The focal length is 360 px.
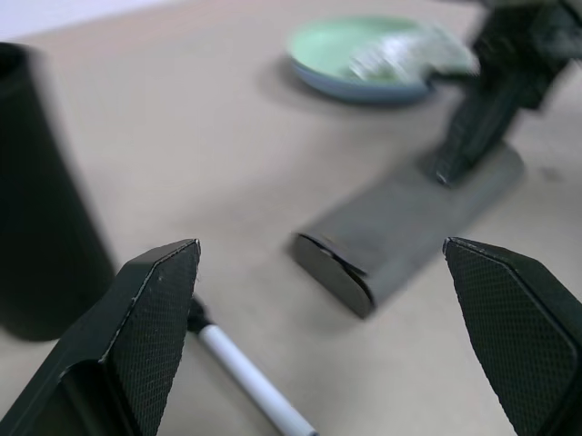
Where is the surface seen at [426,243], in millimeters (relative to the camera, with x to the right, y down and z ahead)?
(73, 12, 191)

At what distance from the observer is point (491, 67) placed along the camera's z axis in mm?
199

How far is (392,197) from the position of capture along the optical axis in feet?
0.692

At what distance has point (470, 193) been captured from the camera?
215 mm

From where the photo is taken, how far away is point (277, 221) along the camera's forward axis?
0.241 metres

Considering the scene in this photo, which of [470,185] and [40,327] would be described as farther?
[470,185]

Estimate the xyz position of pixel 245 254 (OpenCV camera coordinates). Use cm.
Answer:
(-2.8, 2.1, 22.1)

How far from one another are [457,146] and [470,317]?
14.2 cm

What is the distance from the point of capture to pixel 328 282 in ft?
0.632

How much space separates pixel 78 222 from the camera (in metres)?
0.168

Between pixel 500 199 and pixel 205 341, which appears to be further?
pixel 500 199

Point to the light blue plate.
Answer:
[365,88]

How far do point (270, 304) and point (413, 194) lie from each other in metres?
0.104

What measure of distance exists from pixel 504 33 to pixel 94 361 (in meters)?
0.234

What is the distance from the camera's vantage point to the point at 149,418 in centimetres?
6.8

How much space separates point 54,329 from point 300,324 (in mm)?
121

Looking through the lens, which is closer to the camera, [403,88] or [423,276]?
[423,276]

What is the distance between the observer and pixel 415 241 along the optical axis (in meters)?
0.187
